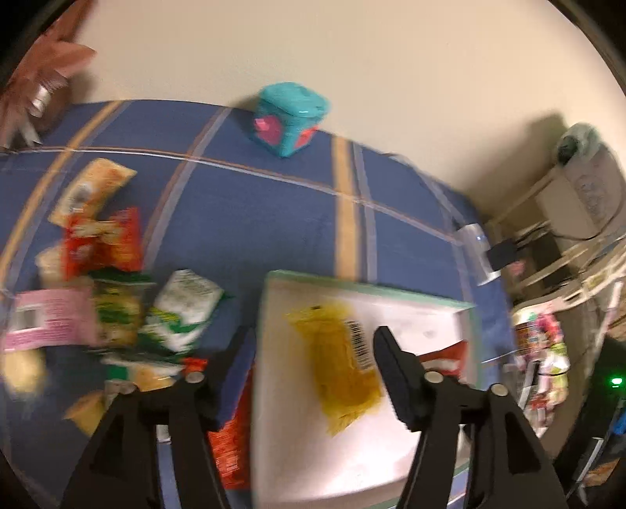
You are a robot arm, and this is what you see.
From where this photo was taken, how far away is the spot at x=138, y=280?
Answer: About 15.9 cm
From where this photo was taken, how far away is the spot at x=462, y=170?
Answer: About 42.9 cm
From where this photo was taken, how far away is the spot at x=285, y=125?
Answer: About 25.7 cm
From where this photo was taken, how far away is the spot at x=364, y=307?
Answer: About 23.7 cm
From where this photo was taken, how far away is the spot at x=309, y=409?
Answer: About 18.0 cm
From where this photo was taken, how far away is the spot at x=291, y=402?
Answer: About 17.7 cm
